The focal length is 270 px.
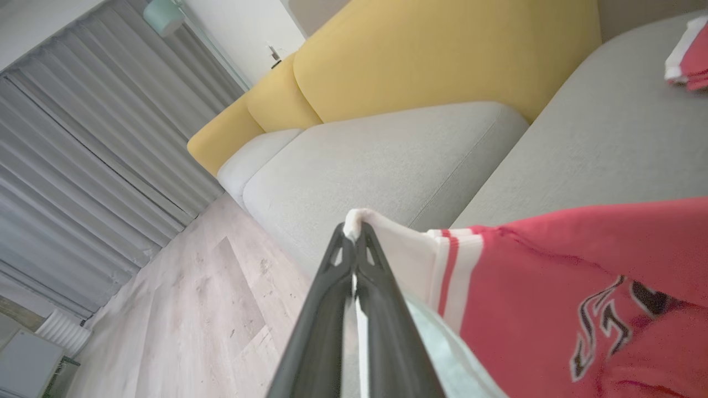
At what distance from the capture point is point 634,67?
38.4 centimetres

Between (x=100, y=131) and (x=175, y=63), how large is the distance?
980 millimetres

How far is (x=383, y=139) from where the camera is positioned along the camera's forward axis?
0.717 meters

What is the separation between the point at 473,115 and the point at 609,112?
10.71 inches

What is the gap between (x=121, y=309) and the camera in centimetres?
219.9

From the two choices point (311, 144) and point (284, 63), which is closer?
point (311, 144)

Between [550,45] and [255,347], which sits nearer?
[550,45]

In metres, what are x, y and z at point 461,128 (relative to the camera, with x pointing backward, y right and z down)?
(-0.571, 0.227, -0.176)

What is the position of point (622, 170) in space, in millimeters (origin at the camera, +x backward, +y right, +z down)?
(-275, 285, -44)

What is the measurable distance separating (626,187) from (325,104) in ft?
3.974

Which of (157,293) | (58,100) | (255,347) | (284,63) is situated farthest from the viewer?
(58,100)

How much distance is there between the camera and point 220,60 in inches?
109.12

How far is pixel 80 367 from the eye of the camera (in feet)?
5.994

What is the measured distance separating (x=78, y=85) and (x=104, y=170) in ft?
2.583

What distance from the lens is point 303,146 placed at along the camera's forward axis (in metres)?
1.130

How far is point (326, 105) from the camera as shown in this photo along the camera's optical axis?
1289 mm

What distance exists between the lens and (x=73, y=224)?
8.095 feet

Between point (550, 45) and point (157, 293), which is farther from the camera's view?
point (157, 293)

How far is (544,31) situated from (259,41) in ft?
6.449

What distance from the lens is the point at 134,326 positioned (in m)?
1.775

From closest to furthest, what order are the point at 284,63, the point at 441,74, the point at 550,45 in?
1. the point at 550,45
2. the point at 441,74
3. the point at 284,63

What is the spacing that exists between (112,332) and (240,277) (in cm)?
147.2

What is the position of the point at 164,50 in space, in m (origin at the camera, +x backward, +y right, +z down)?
(-2.591, -1.897, -1.605)
